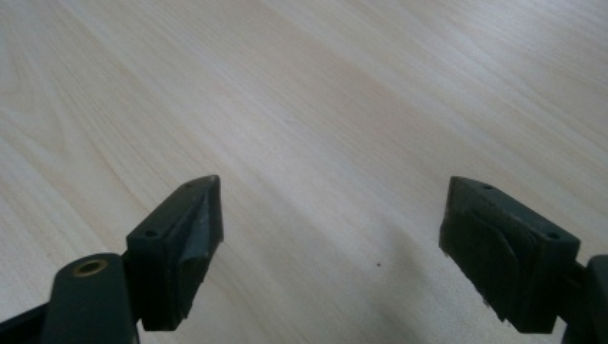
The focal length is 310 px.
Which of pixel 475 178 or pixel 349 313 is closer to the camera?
pixel 349 313

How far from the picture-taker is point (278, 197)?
0.14 meters

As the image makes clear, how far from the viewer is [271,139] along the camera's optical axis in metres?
0.15

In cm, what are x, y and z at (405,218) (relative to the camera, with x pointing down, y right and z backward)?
(1.9, 4.3, -13.2)

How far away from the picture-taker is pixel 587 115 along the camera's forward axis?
0.15 m

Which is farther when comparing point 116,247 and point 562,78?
point 562,78

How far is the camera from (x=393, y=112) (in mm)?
151

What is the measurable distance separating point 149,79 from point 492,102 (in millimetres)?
173

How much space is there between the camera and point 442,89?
6.14 inches

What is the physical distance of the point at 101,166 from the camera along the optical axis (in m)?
0.14

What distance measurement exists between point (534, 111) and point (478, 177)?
0.05m

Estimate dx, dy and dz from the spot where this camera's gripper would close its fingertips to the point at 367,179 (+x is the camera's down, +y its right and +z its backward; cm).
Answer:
(-0.5, 2.0, -2.6)

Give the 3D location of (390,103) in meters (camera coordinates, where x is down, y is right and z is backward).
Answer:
(-0.034, 0.043, -0.153)

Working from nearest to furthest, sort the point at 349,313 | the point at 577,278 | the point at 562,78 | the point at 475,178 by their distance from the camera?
the point at 577,278 < the point at 349,313 < the point at 475,178 < the point at 562,78

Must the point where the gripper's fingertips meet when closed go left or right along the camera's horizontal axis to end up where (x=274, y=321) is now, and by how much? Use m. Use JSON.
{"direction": "left", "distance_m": 0.020}

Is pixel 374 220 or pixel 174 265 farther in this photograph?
pixel 374 220

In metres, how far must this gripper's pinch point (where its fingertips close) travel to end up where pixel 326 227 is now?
0.02

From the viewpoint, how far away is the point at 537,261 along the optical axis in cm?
6.5

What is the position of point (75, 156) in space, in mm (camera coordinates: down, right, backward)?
(-7, -105, -142)

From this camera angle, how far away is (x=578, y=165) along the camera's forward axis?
0.463 ft

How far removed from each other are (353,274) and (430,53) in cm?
12.1

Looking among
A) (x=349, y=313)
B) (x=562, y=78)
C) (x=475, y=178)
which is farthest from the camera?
(x=562, y=78)

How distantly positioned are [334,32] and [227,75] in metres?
0.06

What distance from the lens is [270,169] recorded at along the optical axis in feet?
0.46

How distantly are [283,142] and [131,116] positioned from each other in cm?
7.5

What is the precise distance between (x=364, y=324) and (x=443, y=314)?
0.03 meters

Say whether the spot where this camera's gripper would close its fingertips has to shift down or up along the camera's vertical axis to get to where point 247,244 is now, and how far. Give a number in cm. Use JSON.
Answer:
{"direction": "down", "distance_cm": 2.1}
